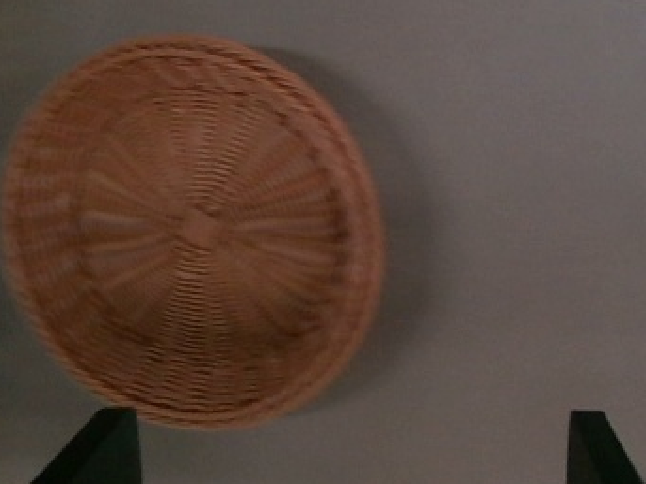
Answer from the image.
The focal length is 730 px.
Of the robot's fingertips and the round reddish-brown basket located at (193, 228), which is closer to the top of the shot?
The round reddish-brown basket located at (193, 228)

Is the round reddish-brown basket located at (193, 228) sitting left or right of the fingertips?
Left

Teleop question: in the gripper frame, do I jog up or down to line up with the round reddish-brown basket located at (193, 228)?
Down

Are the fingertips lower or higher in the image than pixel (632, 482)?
Higher

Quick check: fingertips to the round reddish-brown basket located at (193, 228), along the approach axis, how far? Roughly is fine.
About 40 centimeters

